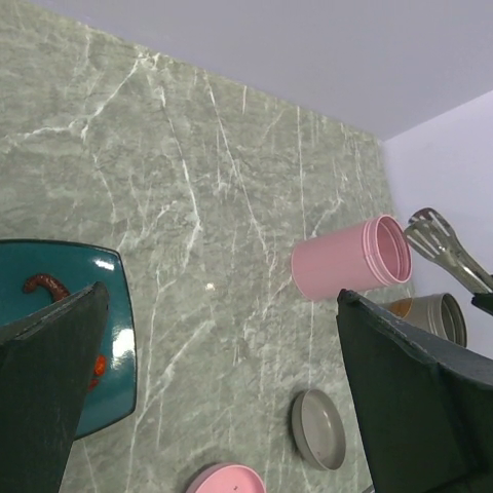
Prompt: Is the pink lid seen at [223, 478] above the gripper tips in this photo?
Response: no

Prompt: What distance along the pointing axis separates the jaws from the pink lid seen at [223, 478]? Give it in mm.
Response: ~7 millimetres

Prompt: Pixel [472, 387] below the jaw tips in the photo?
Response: yes

